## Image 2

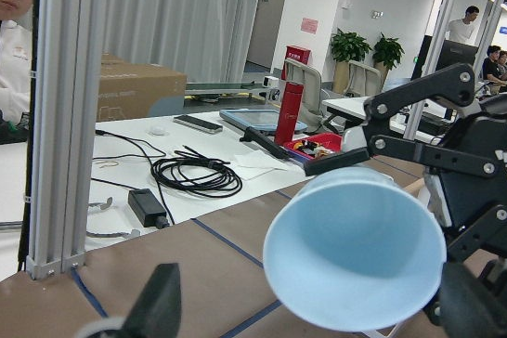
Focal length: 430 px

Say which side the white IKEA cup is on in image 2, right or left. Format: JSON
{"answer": "right"}
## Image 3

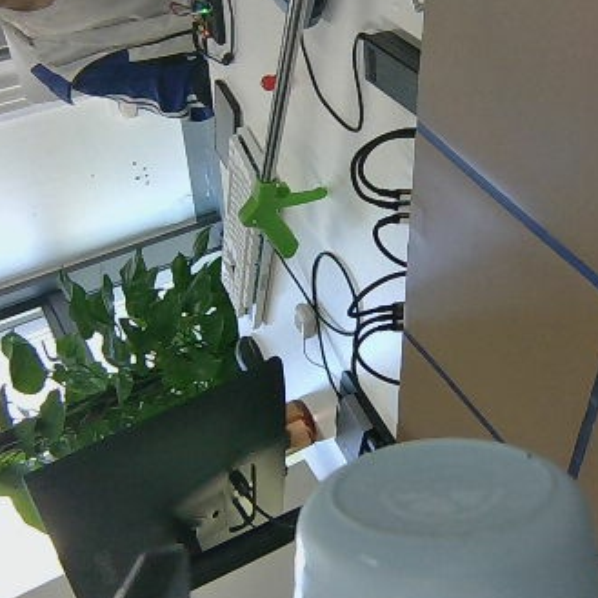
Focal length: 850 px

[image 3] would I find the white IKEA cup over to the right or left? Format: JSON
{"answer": "right"}
